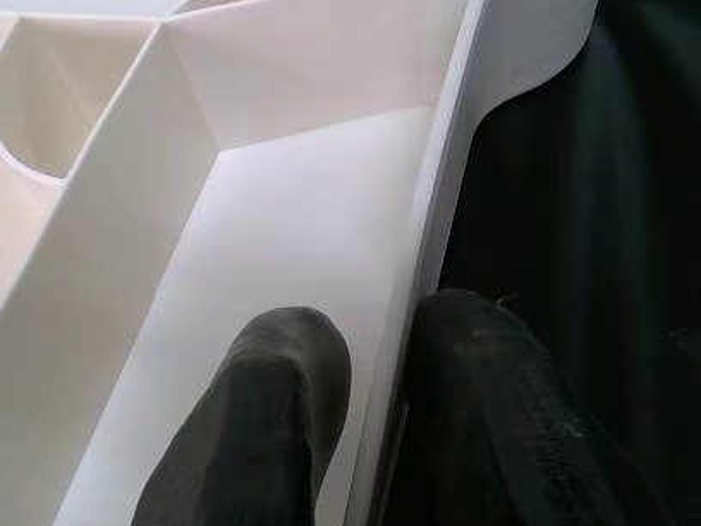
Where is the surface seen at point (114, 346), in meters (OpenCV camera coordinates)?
(-0.046, 0.016, 0.133)

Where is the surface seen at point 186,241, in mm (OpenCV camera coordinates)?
(-36, -5, 153)

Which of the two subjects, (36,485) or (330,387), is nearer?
(330,387)

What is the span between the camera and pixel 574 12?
14.6 centimetres

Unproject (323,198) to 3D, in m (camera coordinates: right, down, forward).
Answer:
(-0.006, -0.014, 0.149)

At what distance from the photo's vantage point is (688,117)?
0.146 m

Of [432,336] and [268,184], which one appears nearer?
[432,336]

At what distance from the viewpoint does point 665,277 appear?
0.415ft

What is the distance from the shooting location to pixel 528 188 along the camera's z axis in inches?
5.59

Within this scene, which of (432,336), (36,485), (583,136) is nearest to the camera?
(432,336)

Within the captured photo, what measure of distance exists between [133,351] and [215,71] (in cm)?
6.4

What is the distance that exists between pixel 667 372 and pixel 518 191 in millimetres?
45

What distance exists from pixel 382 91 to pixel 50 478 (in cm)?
10.1

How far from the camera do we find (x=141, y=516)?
0.065 m

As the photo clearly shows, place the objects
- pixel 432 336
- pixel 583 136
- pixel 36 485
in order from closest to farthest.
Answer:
pixel 432 336
pixel 36 485
pixel 583 136

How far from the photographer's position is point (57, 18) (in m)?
0.154

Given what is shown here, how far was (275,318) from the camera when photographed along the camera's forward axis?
0.293ft

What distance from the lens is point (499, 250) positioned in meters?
0.135

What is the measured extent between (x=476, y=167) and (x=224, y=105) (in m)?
0.059

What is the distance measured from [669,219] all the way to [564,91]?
0.038 m

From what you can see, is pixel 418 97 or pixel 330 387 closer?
pixel 330 387

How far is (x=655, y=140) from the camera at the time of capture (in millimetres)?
144

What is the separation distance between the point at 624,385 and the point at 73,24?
13.6 cm
